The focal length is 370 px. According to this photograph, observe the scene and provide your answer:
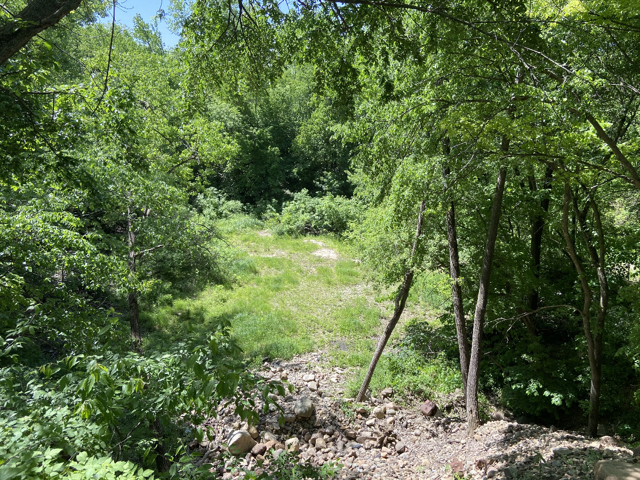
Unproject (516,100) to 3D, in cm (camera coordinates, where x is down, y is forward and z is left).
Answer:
(-167, 435, -233)

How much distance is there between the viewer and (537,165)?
654 centimetres

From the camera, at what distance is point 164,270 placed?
13273mm

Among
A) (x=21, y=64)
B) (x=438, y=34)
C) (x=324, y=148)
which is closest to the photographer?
(x=21, y=64)

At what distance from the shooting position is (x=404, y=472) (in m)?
5.43

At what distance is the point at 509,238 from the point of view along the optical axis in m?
8.02

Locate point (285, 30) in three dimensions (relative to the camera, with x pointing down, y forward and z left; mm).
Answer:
(-2384, 4152, 397)

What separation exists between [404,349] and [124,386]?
26.1 feet

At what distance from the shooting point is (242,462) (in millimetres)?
5617

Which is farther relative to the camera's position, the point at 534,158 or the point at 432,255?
the point at 432,255

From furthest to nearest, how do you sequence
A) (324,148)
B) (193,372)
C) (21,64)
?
1. (324,148)
2. (21,64)
3. (193,372)

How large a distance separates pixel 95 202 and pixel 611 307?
929cm

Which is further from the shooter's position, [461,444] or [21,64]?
[461,444]

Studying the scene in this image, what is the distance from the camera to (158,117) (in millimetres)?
8219

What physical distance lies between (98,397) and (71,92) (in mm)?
3080

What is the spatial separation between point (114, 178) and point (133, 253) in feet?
5.56

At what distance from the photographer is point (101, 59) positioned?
25.4 feet

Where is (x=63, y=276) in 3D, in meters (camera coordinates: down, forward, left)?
(0.70, 6.98, 4.90)

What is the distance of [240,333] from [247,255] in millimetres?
6487

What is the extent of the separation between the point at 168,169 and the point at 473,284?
24.5 ft

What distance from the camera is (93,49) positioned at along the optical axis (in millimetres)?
15945

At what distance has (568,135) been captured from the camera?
3859 millimetres

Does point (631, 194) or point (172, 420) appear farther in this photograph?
point (631, 194)
